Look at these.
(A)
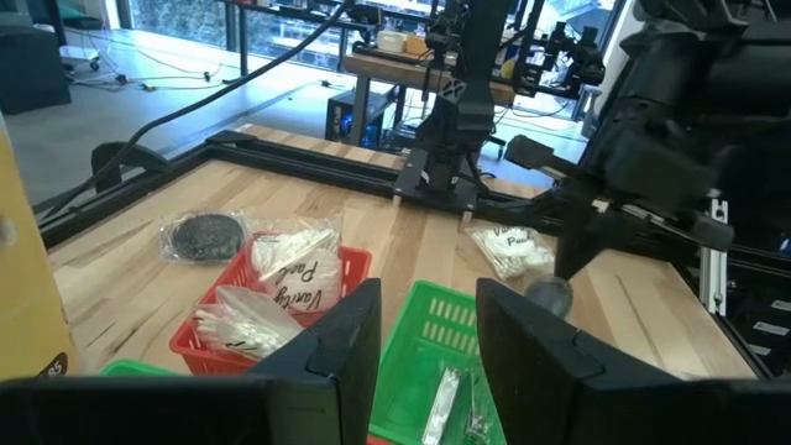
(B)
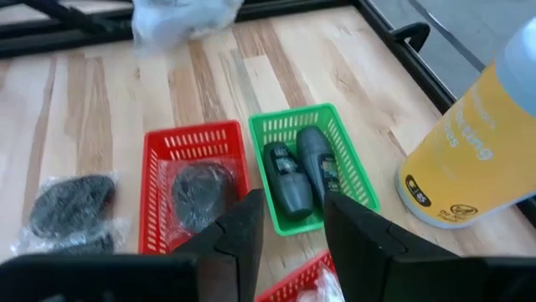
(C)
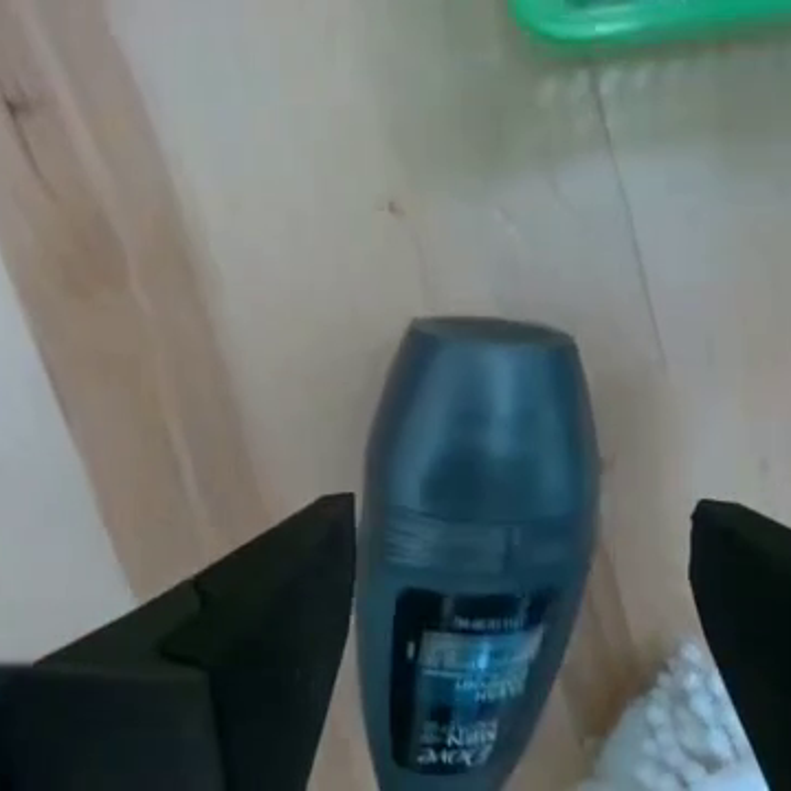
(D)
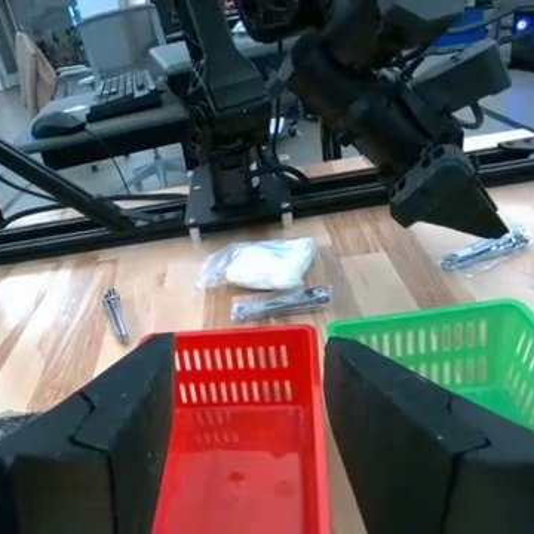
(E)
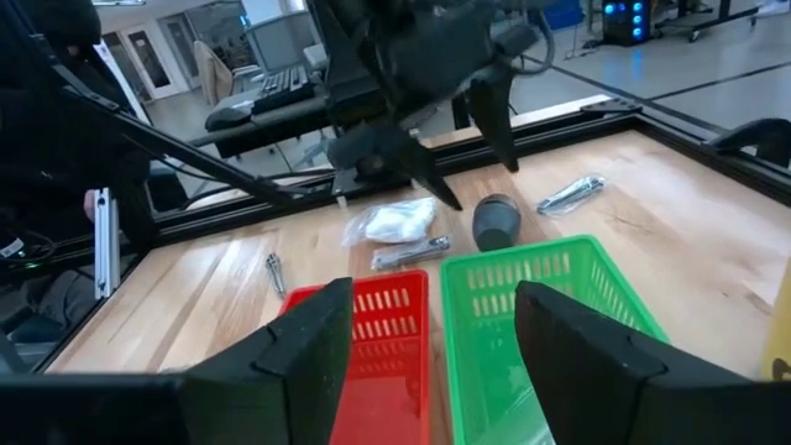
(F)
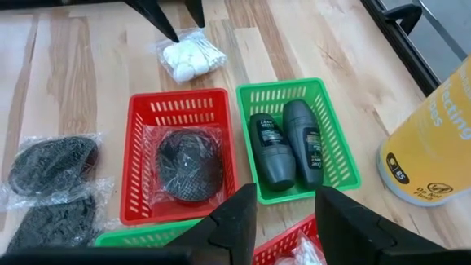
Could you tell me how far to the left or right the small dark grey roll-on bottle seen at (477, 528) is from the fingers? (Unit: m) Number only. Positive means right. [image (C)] -0.007
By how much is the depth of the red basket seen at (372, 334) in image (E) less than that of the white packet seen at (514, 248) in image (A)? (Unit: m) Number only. 0.164
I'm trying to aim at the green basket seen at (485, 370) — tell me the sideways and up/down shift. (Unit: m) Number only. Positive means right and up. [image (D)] 0.162, -0.105
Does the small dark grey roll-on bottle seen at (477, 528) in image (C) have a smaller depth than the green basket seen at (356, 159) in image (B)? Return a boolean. True
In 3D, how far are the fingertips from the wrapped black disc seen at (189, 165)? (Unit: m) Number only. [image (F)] 0.217
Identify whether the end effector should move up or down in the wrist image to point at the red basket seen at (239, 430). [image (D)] down
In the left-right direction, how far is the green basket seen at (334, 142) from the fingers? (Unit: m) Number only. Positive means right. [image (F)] 0.078
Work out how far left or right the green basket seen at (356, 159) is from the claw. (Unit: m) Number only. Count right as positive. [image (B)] 0.090
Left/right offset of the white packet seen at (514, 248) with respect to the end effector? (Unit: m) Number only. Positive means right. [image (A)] 0.130
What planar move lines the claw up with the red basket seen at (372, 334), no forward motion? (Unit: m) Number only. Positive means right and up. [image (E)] -0.030, -0.143
